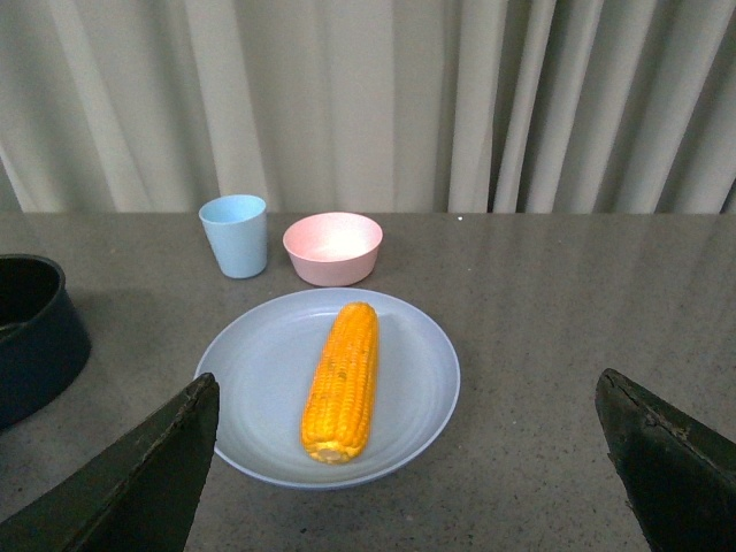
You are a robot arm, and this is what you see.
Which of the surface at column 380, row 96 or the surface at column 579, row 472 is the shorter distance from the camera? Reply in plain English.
That's the surface at column 579, row 472.
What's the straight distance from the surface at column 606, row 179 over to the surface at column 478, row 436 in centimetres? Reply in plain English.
I get 51.7 centimetres.
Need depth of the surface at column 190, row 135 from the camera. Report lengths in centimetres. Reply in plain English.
Roughly 68.5 centimetres from the viewpoint.
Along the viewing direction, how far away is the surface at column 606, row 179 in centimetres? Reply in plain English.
Roughly 70.0 centimetres.
